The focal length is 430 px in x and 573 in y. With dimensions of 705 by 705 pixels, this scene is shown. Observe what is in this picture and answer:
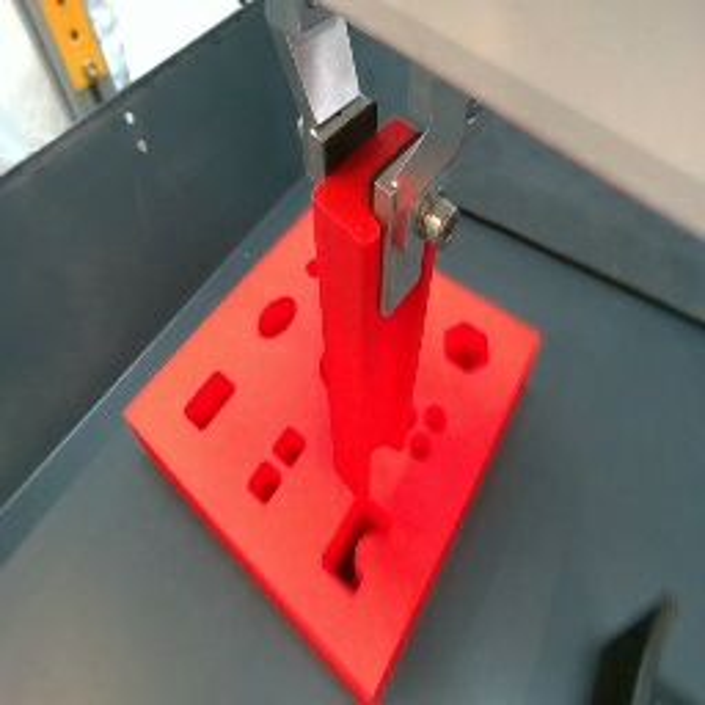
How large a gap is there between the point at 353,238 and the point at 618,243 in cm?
38.5

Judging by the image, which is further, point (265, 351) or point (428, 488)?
point (265, 351)

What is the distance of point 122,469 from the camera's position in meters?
0.349

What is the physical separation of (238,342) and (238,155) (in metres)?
0.186

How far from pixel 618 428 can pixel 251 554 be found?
0.291 meters

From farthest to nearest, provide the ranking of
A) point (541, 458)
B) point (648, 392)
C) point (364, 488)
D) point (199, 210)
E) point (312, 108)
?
1. point (199, 210)
2. point (648, 392)
3. point (541, 458)
4. point (364, 488)
5. point (312, 108)

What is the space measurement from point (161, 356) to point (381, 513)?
0.248 m

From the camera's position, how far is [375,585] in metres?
0.248

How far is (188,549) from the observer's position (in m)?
0.315

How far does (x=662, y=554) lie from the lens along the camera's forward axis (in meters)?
0.294

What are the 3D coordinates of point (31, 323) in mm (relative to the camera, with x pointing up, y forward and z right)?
(17, 331, -244)

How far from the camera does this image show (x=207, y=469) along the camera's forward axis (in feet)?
0.947

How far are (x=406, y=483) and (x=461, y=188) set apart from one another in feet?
0.950

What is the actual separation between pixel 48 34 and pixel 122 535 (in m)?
0.307

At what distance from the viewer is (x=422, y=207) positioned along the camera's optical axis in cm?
11.5

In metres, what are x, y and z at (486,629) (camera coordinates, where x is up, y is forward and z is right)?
(-0.136, 0.278, 0.092)

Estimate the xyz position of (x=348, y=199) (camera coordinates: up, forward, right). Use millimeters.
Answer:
(34, 126, 1)

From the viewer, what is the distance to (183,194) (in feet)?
1.345

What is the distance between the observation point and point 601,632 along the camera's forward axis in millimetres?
274

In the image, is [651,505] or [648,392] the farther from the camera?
[648,392]

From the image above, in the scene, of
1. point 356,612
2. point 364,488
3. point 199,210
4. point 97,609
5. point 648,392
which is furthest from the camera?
point 199,210

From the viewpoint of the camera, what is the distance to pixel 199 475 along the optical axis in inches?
11.31

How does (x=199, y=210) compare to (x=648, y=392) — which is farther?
(x=199, y=210)
